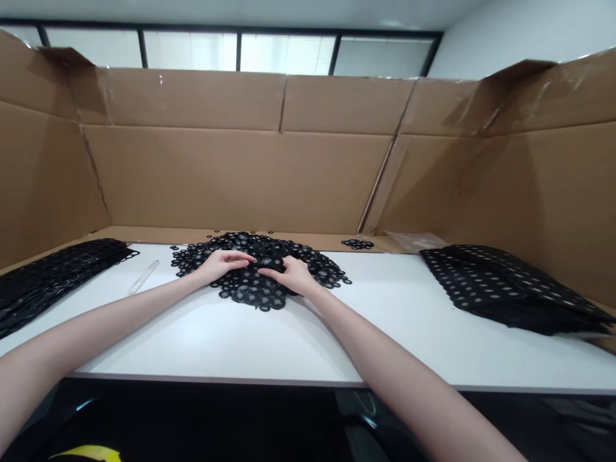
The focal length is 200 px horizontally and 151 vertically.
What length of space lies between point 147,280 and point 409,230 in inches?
35.79

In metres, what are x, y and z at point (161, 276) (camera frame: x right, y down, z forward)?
(-0.304, 0.132, 0.359)

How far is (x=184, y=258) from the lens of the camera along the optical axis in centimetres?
43.9

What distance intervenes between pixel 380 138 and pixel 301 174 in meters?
0.262

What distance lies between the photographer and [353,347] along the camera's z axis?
0.941ft

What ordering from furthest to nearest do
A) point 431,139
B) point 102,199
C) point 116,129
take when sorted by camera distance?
point 431,139, point 102,199, point 116,129

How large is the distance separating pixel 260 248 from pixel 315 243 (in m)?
0.261

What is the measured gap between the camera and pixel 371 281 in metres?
0.525

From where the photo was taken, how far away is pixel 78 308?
23.4 centimetres

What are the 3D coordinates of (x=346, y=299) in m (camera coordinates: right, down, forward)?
(0.071, 0.179, 0.442)

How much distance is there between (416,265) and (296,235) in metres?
0.350

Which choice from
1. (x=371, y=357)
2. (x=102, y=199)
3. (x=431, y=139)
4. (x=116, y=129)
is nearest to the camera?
(x=371, y=357)

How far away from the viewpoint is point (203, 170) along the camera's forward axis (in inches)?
23.28

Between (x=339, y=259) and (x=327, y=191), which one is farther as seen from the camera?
(x=327, y=191)

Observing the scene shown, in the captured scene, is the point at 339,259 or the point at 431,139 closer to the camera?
the point at 339,259

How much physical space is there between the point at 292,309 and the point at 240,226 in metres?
0.459

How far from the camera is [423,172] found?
803mm

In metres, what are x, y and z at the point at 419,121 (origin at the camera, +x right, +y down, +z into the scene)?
(0.304, -0.419, 0.708)

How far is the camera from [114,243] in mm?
398

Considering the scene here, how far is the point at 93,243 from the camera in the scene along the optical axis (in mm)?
369

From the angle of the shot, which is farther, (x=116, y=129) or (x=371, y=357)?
(x=116, y=129)

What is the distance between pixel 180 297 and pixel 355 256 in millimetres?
494

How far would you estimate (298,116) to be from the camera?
60.7 cm
